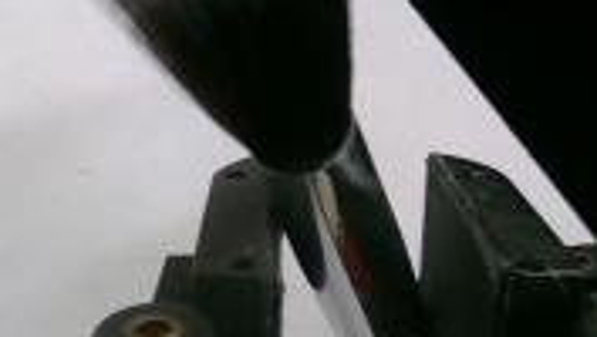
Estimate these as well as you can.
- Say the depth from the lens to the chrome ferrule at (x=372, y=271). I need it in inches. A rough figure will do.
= 4
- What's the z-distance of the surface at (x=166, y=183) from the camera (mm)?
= 249
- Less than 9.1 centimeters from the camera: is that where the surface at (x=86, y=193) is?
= no
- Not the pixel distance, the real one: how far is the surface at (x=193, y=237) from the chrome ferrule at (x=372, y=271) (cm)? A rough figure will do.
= 16
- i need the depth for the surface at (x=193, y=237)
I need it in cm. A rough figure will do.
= 24
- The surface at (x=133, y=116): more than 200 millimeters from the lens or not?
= yes
